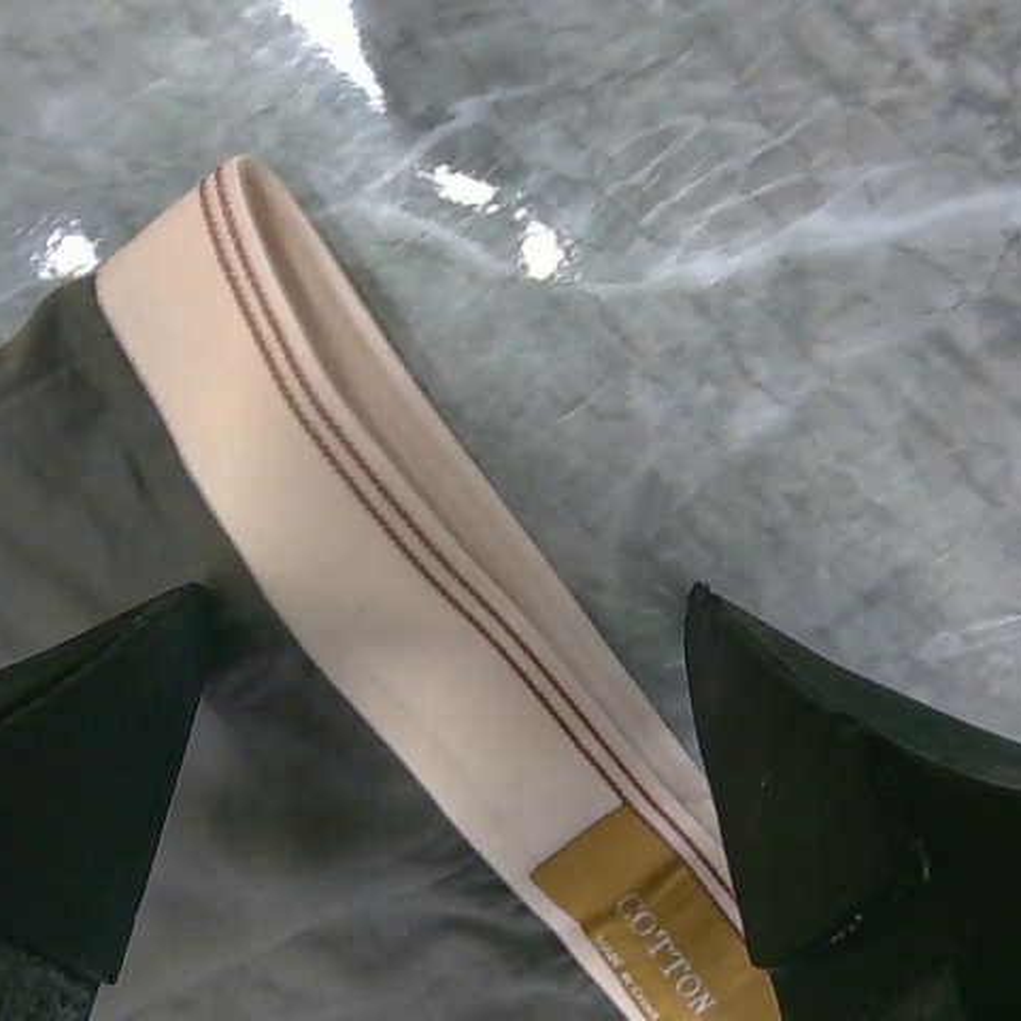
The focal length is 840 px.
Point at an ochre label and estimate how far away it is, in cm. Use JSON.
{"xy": [651, 919], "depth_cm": 15.8}
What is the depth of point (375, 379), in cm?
14.1
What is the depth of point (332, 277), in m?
0.139
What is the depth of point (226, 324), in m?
0.136
